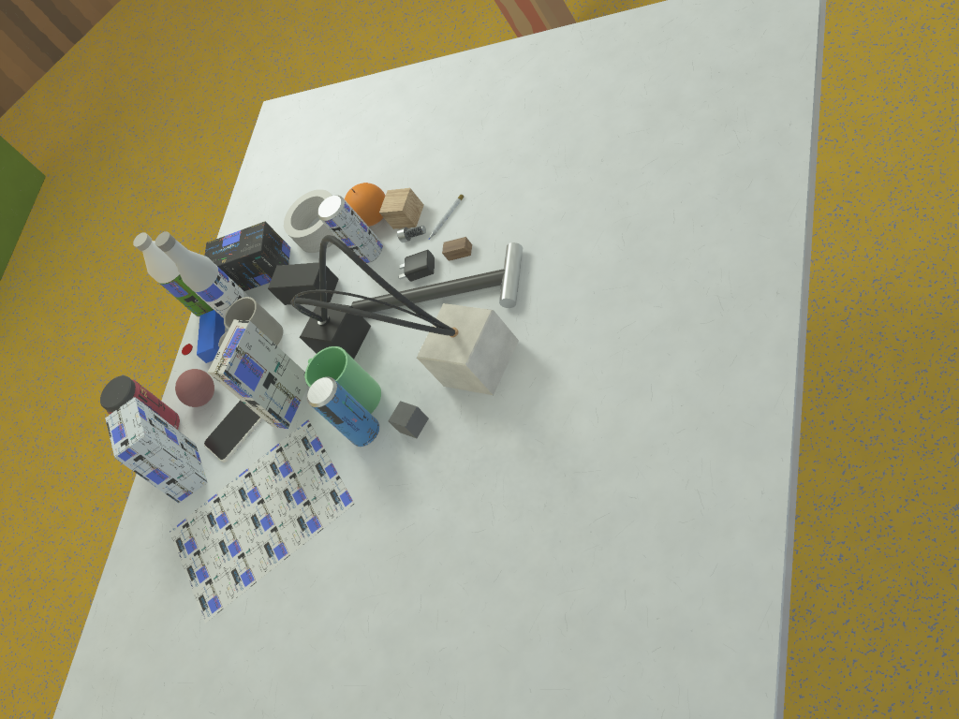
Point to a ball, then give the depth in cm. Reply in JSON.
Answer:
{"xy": [195, 388], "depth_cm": 225.7}

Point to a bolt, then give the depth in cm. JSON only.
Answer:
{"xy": [410, 233], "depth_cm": 226.4}

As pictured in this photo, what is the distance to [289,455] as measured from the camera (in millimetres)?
2140

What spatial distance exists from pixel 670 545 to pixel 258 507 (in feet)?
2.344

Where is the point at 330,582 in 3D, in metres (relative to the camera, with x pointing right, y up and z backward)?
(-0.221, -0.331, -1.959)

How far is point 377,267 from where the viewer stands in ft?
7.492

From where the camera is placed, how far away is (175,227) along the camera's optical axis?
412.8 centimetres

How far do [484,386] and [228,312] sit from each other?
1.798 feet

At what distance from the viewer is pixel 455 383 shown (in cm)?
202.4

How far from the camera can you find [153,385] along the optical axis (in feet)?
12.357

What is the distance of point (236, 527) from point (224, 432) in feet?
0.632

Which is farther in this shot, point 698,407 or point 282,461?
point 282,461

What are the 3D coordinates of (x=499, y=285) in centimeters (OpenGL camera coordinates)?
(3.2, 11.9, -210.9)

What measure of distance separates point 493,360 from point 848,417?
0.998 meters

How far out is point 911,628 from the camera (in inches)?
93.66

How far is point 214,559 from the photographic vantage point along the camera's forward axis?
209.5cm

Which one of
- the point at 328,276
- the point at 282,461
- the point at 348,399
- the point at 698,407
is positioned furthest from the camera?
the point at 328,276

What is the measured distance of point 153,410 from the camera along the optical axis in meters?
2.247

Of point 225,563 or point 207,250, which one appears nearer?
point 225,563
